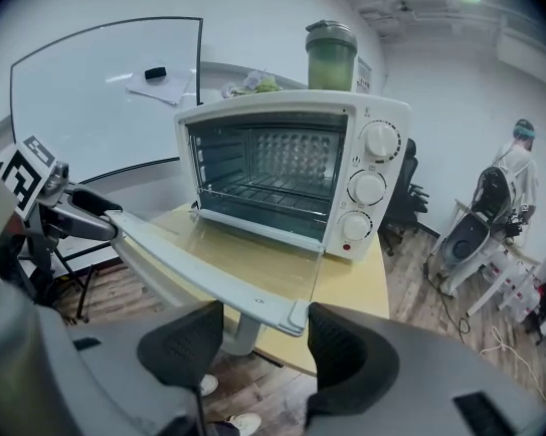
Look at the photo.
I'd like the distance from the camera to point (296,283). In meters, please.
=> 0.236 meters
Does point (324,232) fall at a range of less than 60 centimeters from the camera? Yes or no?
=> Yes
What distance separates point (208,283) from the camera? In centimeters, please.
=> 9.3 centimeters
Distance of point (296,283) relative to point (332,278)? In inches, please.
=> 2.6 inches
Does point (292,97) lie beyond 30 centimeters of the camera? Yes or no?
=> No
